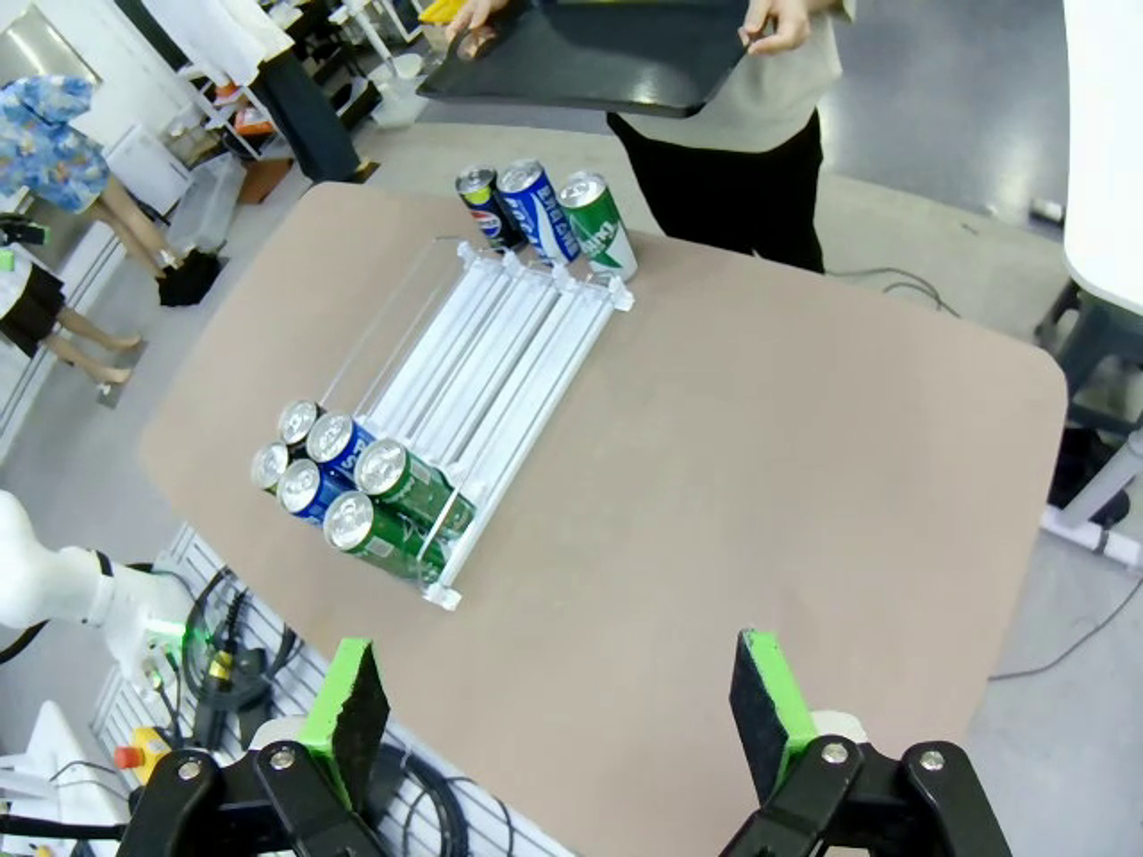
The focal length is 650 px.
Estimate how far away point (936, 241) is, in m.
1.578
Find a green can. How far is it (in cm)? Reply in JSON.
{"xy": [363, 531], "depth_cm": 51.2}
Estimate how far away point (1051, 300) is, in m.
1.390
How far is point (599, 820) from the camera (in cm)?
48.5
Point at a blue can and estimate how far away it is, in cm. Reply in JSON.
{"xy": [308, 490], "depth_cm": 55.1}
